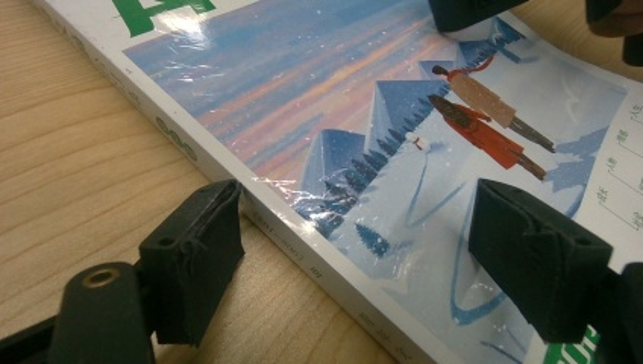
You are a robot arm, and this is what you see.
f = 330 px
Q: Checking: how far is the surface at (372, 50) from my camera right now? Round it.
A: ~14 cm.
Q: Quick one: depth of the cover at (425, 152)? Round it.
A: ~11 cm.
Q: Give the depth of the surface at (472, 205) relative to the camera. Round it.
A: ~10 cm.
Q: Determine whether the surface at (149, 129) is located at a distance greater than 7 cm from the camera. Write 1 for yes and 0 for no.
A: 1
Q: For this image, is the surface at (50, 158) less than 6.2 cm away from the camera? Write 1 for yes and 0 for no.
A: 0
